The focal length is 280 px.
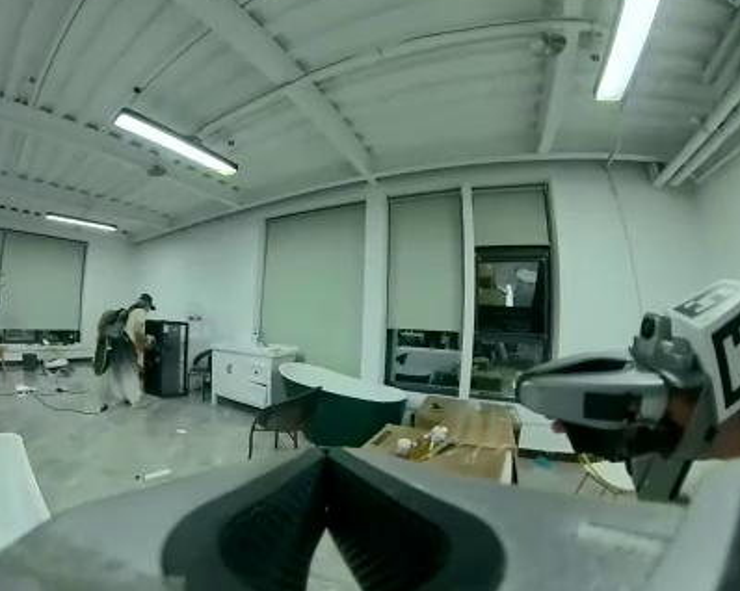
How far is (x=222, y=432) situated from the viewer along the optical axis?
2.296 metres

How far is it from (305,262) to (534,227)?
8.214ft

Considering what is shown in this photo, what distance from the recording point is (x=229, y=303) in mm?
3605

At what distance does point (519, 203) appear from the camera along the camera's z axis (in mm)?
2570

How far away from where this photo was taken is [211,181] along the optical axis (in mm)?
2946

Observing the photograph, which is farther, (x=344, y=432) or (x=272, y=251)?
(x=272, y=251)

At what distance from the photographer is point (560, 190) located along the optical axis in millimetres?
2311

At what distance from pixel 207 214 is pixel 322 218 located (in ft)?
6.282

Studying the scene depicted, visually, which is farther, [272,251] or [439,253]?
[272,251]

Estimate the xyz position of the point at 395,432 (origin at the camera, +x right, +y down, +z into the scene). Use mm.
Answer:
(184, 884, 1730)

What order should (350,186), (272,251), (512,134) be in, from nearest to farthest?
(512,134)
(350,186)
(272,251)

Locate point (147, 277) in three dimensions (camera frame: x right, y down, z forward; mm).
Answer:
(-4340, -386, 4452)

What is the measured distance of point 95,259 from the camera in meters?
3.694

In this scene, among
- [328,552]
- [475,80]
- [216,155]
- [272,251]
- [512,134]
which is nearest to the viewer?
[328,552]

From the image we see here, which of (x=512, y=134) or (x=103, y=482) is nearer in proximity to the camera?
(x=103, y=482)

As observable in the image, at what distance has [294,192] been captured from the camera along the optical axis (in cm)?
313.0

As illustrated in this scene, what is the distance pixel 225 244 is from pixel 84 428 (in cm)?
299.2

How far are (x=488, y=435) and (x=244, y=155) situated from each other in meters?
3.136

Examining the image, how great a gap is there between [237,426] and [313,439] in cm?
85.6

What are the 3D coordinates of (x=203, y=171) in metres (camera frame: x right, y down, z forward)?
(-1.906, -1.499, 2.779)

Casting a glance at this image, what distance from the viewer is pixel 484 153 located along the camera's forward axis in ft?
7.872

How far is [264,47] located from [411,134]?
149.9 cm

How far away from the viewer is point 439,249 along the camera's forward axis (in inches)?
112.14
